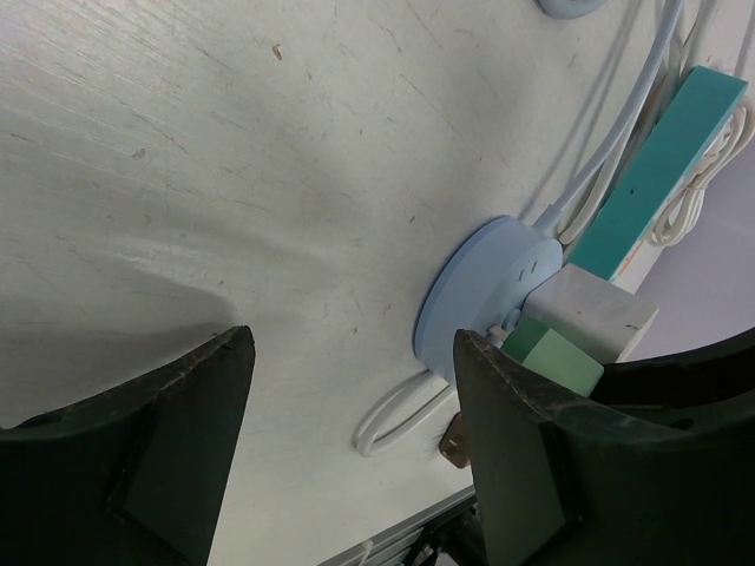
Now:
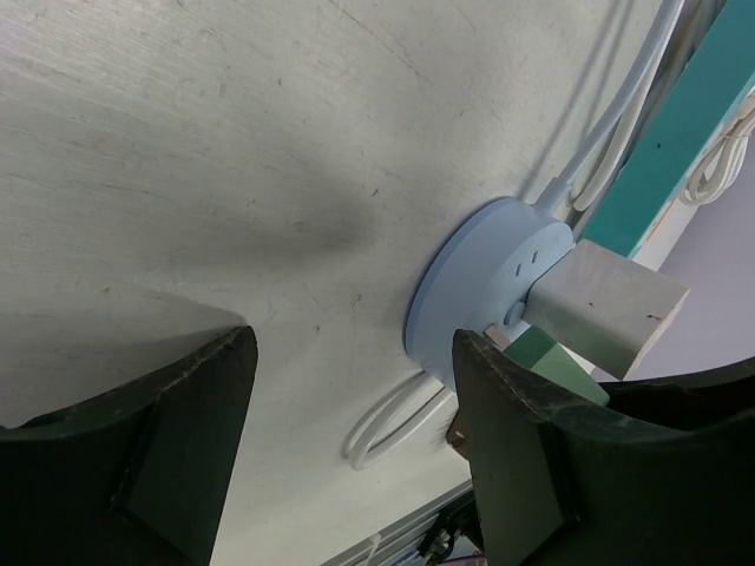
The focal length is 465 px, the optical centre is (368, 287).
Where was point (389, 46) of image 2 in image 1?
[435, 103]
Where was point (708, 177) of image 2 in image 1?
[671, 222]
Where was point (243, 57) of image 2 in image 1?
[339, 107]
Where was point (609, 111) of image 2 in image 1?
[592, 161]
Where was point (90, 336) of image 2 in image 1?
[200, 308]
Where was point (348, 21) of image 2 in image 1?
[410, 85]
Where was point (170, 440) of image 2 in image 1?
on the gripper
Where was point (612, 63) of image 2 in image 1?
[596, 122]
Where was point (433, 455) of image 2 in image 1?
[422, 458]
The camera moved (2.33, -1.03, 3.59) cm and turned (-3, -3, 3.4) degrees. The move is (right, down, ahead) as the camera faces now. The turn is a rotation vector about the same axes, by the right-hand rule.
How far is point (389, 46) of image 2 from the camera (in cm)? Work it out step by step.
In image 1: (435, 103)
Lens distortion: small
With the camera's turn undone = (435, 103) rotated by (3, 3, -3.4) degrees = (450, 68)
Shift in x = 450 - 389 = 61 px
Pixels from centre = 450 - 368 = 82 px
Depth = (focal length * move right - pixels from centre * move ahead) / shift = (465 * 2.33 - 82 * 3.59) / 61 = (1083.45 - 294.38) / 61 = 789.07 / 61 = 12.9 cm
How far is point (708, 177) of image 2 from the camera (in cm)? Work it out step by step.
In image 1: (671, 222)
Lens distortion: small
With the camera's turn undone = (671, 222) rotated by (3, 3, -3.4) degrees = (705, 175)
Shift in x = 705 - 708 = -3 px, too small to triangulate
Depth ~ 47.5 cm
